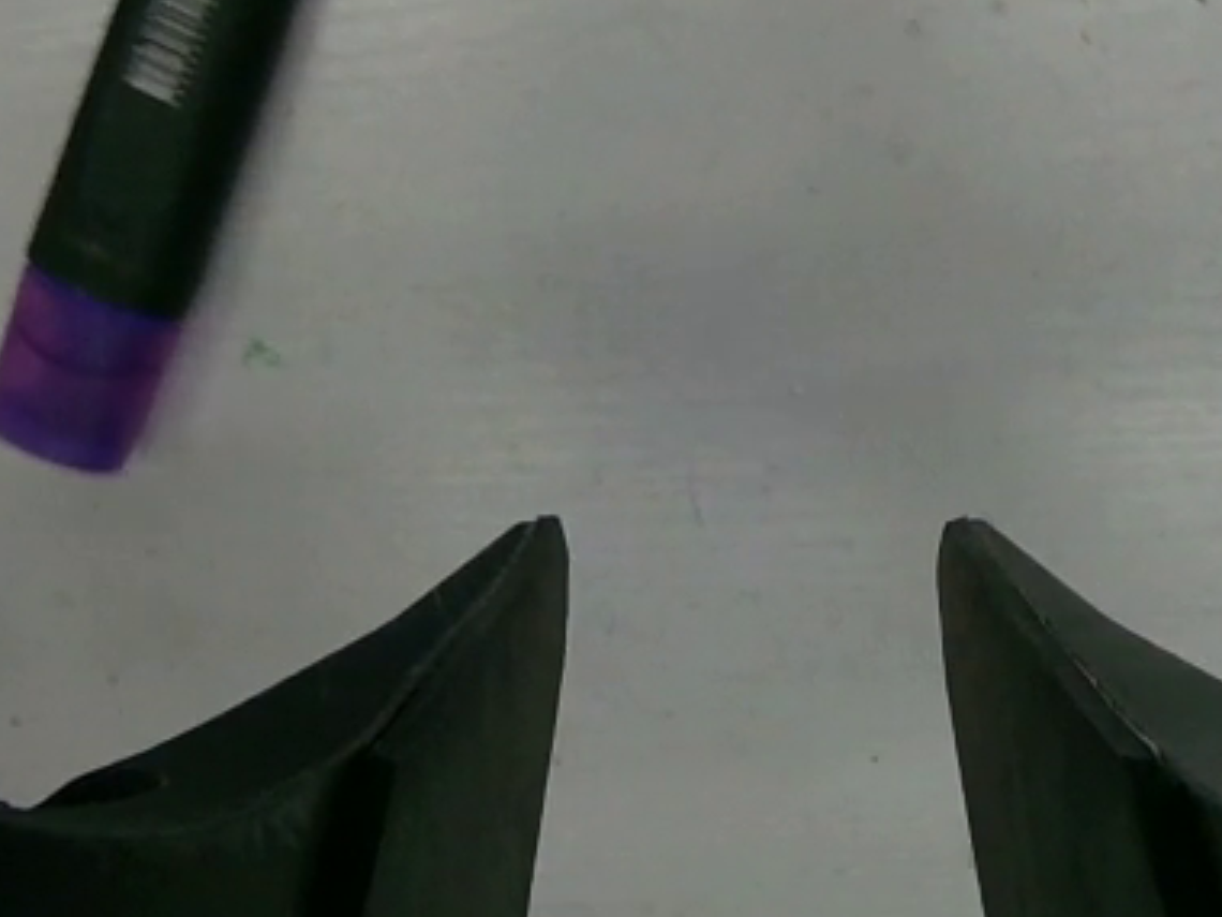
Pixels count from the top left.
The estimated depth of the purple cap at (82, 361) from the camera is 20.7 centimetres.
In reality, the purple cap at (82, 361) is 2.5 centimetres wide.
